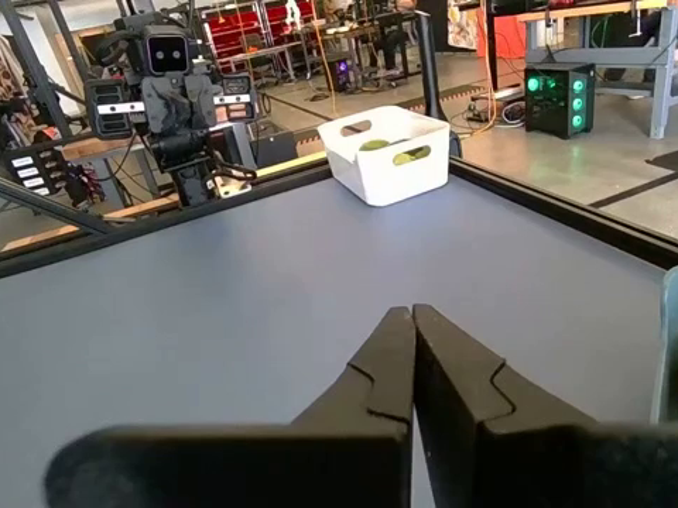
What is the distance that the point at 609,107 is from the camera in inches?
156.54

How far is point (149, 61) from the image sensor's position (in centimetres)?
53.3

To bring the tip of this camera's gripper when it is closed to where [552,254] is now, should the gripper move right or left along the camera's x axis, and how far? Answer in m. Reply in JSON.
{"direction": "right", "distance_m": 0.193}

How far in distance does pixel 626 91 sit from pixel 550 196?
398.7 cm

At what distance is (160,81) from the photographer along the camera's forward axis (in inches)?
20.34

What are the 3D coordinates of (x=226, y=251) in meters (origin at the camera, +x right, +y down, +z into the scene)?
(-0.144, -0.003, 0.598)

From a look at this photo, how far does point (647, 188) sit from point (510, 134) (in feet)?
5.151

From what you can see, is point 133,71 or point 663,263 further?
point 133,71

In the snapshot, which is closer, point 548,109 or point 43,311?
point 43,311

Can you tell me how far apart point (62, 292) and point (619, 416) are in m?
0.614

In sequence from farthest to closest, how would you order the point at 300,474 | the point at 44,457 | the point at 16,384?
the point at 16,384
the point at 44,457
the point at 300,474

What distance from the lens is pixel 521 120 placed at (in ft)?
13.242

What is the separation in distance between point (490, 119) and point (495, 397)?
4459mm

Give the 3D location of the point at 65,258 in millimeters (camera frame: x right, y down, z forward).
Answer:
(-408, 8, 696)

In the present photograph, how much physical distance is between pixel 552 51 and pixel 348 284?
4.047 m

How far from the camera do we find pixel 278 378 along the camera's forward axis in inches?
14.31

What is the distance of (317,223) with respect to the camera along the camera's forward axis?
0.618 metres

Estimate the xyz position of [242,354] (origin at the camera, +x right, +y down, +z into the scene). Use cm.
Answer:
(-8.4, 8.8, 40.1)

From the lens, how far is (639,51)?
3038 mm

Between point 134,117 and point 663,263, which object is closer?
point 663,263

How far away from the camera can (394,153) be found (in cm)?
59.3

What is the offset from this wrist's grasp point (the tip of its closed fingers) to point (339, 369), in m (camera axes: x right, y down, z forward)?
(-0.014, 0.071, 0.250)

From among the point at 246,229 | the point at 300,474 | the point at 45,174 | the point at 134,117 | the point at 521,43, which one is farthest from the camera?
the point at 521,43

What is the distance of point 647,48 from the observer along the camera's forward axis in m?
2.993

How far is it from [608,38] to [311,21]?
291.8cm

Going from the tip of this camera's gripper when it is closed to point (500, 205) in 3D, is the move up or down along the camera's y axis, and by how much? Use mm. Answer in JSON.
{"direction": "up", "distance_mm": 79}

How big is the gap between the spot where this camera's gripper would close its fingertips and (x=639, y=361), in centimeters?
27.5
